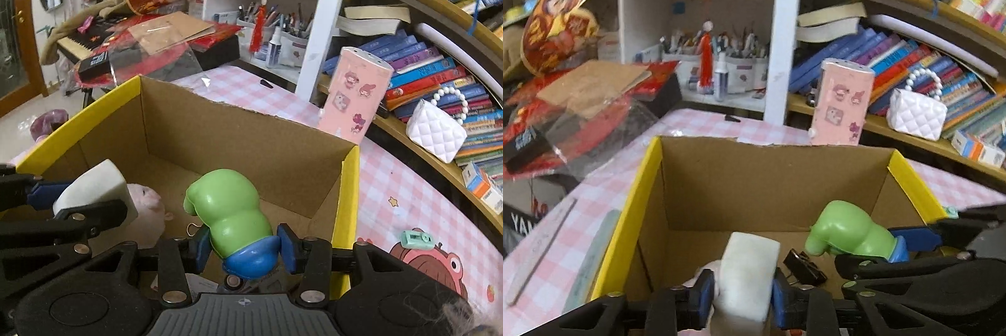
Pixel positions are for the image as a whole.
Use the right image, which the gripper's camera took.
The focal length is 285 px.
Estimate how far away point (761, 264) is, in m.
0.14
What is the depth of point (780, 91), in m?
0.51
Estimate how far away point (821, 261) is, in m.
0.29
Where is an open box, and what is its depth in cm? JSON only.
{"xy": [649, 187], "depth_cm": 20.5}
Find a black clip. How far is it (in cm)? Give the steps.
Pixel: (805, 268)
Opposite edges: (795, 277), (812, 261)
Size in pixels = √((812 − 795)² + (277 − 261)²) = 23 px
Real size ≈ 2.3 cm
Depth = focal length × real size ÷ size in pixels = 285 × 2.3 ÷ 23 = 28.5 cm
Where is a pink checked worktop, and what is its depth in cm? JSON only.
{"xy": [569, 244], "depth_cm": 27.6}
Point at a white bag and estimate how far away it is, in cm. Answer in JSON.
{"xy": [917, 117], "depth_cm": 46.3}
